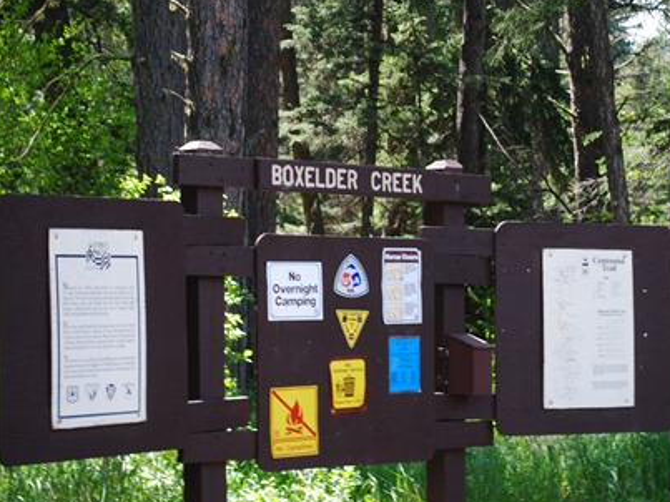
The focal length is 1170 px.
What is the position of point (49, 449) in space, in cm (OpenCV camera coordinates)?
(-147, 102, 609)

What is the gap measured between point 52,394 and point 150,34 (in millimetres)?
8894

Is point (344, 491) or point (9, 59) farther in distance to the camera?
point (9, 59)

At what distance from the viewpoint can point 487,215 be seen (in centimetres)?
2149

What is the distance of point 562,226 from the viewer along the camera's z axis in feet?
25.7

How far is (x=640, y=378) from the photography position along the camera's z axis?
26.3 ft

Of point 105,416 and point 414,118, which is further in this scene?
point 414,118

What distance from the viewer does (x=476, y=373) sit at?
7.35 meters

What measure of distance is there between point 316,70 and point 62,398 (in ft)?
65.9

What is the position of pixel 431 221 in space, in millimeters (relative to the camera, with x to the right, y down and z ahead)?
(633, -191, 7679)

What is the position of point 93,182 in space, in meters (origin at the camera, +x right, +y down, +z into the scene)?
(-3.43, -0.98, 16.97)

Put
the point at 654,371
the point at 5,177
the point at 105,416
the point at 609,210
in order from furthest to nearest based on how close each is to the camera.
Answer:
the point at 609,210, the point at 5,177, the point at 654,371, the point at 105,416

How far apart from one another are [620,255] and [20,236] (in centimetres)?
408

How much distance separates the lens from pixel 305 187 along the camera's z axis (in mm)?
7119

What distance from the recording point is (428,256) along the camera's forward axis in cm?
748

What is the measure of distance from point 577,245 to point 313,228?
56.4ft

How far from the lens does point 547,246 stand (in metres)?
7.81

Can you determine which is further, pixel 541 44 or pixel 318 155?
pixel 318 155

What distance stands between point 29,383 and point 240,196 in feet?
17.4

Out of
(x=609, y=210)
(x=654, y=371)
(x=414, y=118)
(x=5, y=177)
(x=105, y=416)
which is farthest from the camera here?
(x=414, y=118)

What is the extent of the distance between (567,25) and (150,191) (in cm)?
1114

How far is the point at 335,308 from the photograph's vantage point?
7144 millimetres

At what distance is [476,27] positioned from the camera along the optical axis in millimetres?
19986
